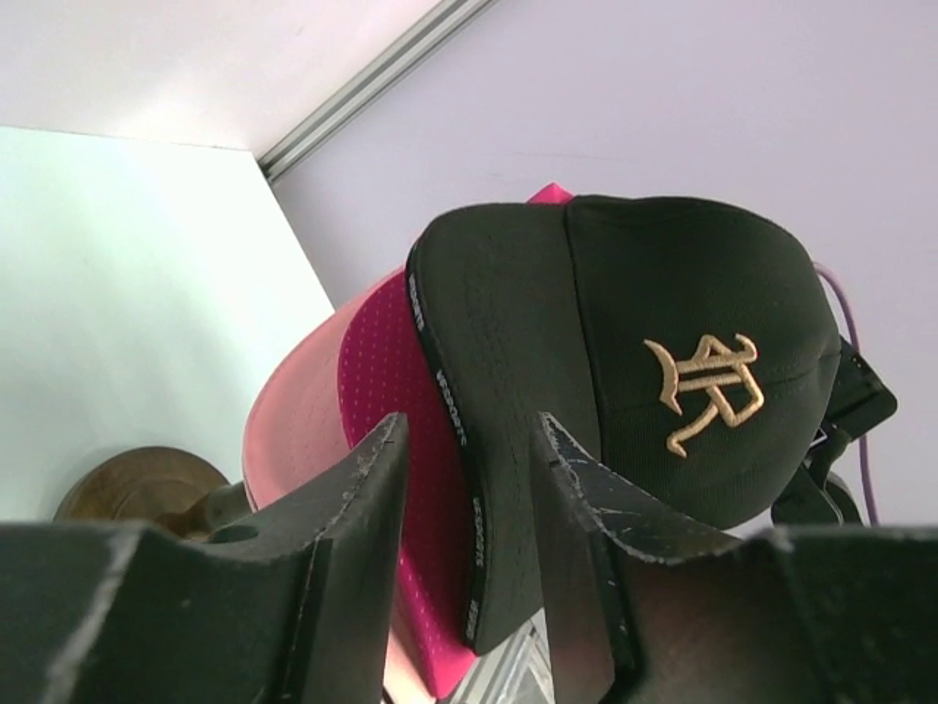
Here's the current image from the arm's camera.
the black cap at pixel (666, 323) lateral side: Right
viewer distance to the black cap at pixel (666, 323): 23.4 centimeters
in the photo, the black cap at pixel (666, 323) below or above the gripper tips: Above
